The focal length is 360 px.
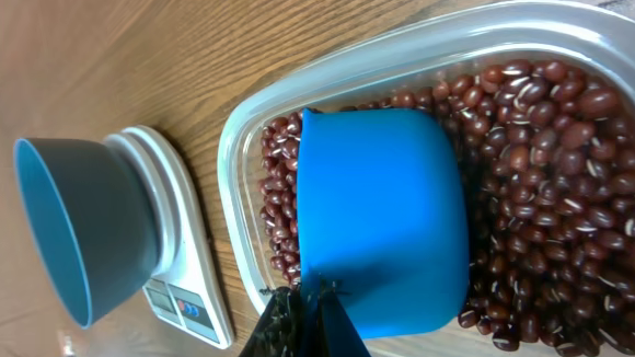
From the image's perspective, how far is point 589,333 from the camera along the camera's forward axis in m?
0.103

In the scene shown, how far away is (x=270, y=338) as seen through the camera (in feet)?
0.214

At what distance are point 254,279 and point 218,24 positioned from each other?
0.604ft

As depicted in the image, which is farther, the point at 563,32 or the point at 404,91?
the point at 404,91

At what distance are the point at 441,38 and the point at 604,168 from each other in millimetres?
54

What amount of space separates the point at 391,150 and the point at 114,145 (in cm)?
30.2

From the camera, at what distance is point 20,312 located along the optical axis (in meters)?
0.895

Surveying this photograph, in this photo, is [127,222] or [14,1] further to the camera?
[14,1]

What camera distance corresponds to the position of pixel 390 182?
0.105m

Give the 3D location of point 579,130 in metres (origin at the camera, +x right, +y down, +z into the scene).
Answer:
(0.067, -0.012, 0.091)

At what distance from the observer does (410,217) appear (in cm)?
10.2

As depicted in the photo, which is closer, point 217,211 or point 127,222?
point 127,222

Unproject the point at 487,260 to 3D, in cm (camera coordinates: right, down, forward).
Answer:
(5.8, 2.8, 12.2)

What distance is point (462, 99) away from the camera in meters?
0.113

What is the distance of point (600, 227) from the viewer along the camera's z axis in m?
0.095

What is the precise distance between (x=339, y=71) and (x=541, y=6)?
54 mm

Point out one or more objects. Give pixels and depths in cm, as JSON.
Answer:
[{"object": "scoop", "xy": [383, 222], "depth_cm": 10.2}, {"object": "beans", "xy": [546, 200], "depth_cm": 10.5}, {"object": "bowl", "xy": [77, 222], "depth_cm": 24.3}]

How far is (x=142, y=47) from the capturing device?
0.331 meters
